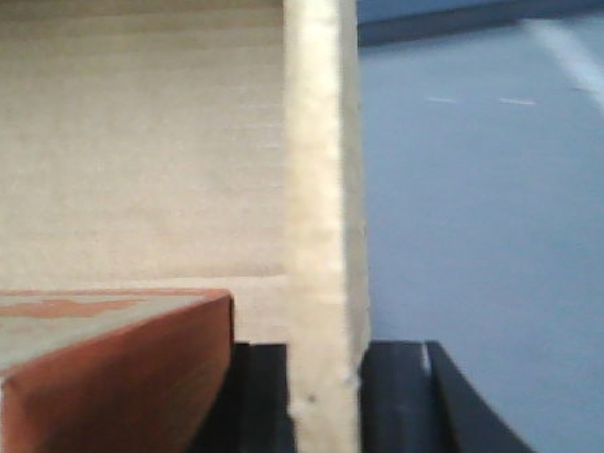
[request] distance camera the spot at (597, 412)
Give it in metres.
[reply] roughly 0.532 m
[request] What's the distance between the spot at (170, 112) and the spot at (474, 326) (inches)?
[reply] roughly 16.5 in
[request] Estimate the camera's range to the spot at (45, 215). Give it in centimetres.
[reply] roughly 28.0 cm
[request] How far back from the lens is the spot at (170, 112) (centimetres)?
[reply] roughly 27.8 cm
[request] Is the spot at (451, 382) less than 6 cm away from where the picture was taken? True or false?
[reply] false
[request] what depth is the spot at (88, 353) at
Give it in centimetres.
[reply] roughly 12.8 cm
